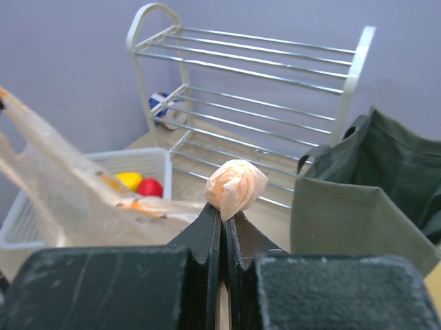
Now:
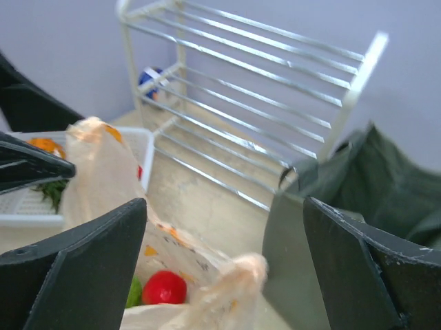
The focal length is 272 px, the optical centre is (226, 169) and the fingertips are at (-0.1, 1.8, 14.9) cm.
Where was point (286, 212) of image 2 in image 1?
[308, 196]
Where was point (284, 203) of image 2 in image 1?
[305, 187]
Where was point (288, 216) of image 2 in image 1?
[310, 200]
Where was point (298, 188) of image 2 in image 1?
[315, 172]
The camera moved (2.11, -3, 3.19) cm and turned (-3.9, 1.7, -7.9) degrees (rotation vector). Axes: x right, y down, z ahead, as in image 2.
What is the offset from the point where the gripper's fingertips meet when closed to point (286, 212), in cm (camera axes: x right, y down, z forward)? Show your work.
Same point in image 1: (308, 196)
Lens distortion: small
Corrected for the turn = (308, 196) rotated by (3.9, -1.7, 7.9) degrees = (296, 188)
Disparity in y = 188 - 212 = -24 px
Pixels from centre = 188 - 169 = 19 px
Depth = (focal length × move down - pixels from centre × move ahead) / disparity = (272 × (-3) - 19 × 3.19) / (-24) = (-816 - 60.61) / (-24) = -876.61 / (-24) = 36.5 cm
Right of the camera = (x - centre x) × depth / focal length = (286 - 226) × 36.5 / 272 = 8.1 cm
Down from the camera = (y - centre y) × depth / focal length = (212 - 169) × 36.5 / 272 = 5.8 cm
From the fingertips = (right, down, depth) - fingertips = (8.1, 5.8, 36.5) - (-0.1, 1.8, 14.9) = (8.2, 4.0, 21.6) cm
Between the fingers? no
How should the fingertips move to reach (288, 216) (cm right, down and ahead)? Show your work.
Same point in image 1: (310, 200)
Lens distortion: small
Corrected for the turn = (310, 200) rotated by (3.9, -1.7, 7.9) degrees = (297, 192)
Disparity in y = 192 - 216 = -24 px
Pixels from centre = 192 - 169 = 23 px
Depth = (focal length × move down - pixels from centre × move ahead) / disparity = (272 × (-3) - 23 × 3.19) / (-24) = (-816 - 73.37) / (-24) = -889.37 / (-24) = 37.1 cm
Right of the camera = (x - centre x) × depth / focal length = (288 - 226) × 37.1 / 272 = 8.5 cm
Down from the camera = (y - centre y) × depth / focal length = (216 - 169) × 37.1 / 272 = 6.4 cm
From the fingertips = (right, down, depth) - fingertips = (8.5, 6.4, 37.1) - (-0.1, 1.8, 14.9) = (8.6, 4.6, 22.2) cm
Between the fingers? no
